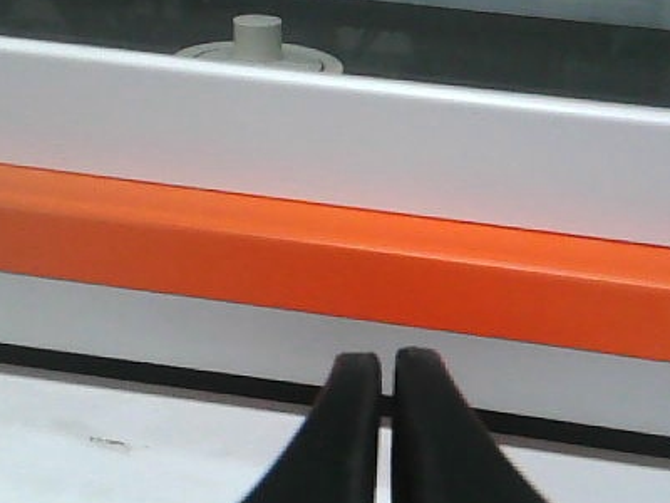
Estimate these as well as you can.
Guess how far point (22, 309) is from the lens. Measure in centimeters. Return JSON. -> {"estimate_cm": 27.6}
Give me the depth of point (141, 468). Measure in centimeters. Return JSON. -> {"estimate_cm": 24.9}
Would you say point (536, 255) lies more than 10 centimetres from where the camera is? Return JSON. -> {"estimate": true}
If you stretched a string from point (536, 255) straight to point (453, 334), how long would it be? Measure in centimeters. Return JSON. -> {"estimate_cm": 4.0}
